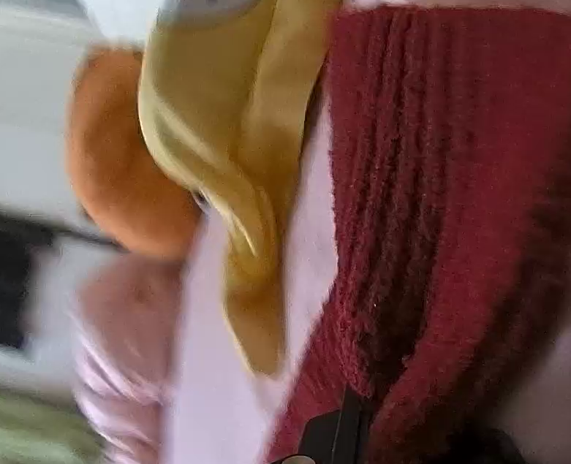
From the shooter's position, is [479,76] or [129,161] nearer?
[479,76]

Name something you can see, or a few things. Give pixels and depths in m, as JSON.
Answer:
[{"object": "yellow garment", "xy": [246, 68], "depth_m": 0.236}]

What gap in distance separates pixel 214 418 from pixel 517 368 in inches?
13.76

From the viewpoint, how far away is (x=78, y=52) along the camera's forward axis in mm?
1458

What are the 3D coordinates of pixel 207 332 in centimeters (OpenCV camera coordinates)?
(-8.8, 10.8, 47.9)

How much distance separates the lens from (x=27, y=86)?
1.422 metres

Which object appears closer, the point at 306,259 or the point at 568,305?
the point at 568,305

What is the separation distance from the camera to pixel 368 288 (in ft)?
0.291

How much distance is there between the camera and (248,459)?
0.245 meters

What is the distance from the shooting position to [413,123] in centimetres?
8.7

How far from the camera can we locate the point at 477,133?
77 millimetres

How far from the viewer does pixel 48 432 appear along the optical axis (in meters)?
1.455

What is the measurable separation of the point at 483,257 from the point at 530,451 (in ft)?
0.117

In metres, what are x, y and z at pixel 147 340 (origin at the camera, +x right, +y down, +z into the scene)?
(-0.259, 0.191, 0.780)

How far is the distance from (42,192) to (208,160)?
1.544 meters

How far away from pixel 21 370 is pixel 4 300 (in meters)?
0.314

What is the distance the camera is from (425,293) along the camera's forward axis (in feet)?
0.269

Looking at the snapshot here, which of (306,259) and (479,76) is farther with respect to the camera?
(306,259)
